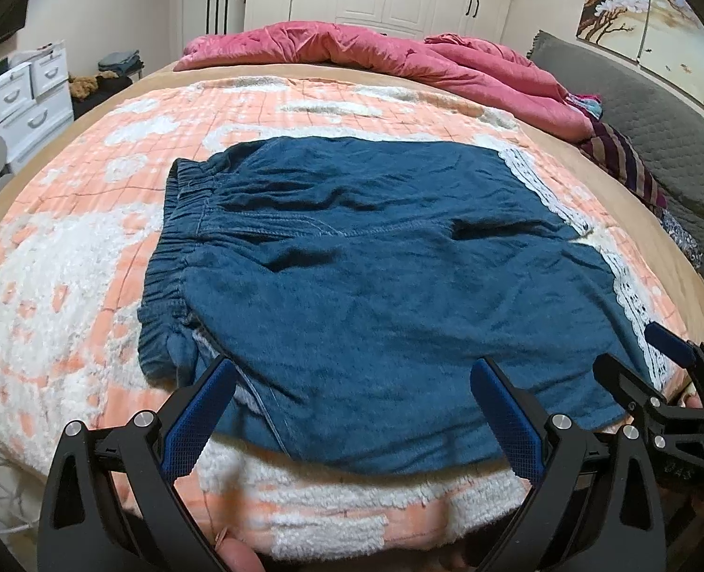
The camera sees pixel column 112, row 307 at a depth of 14.8 centimeters.
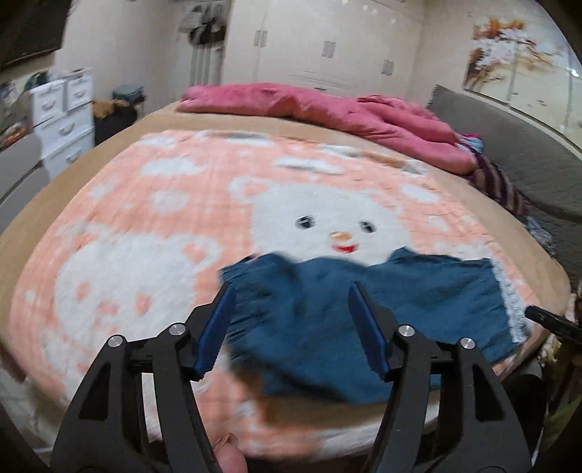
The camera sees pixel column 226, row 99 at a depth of 90.6 centimeters.
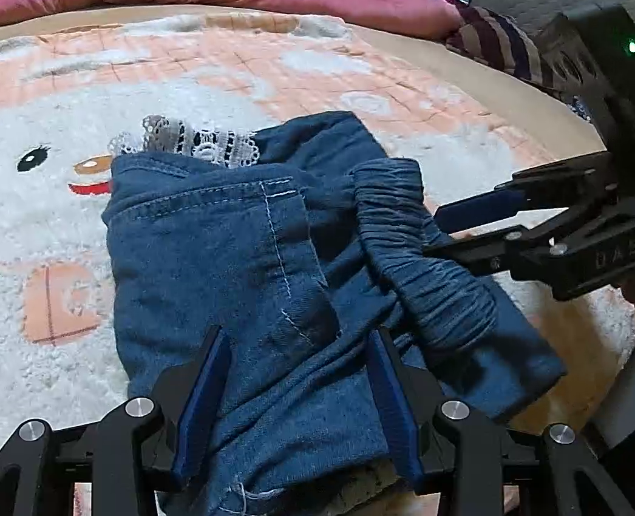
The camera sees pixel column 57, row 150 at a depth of 22.5 centimeters.
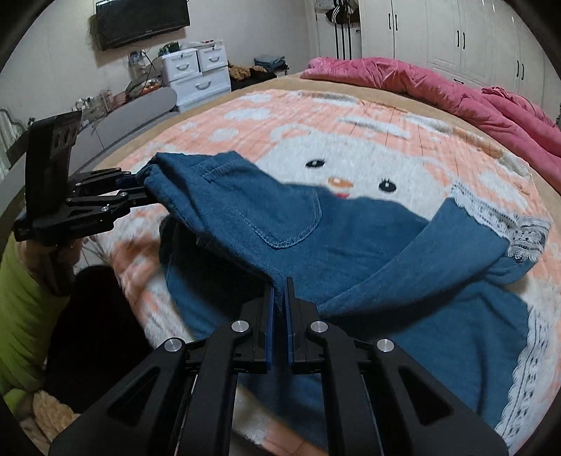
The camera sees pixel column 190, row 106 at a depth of 127.0 centimeters.
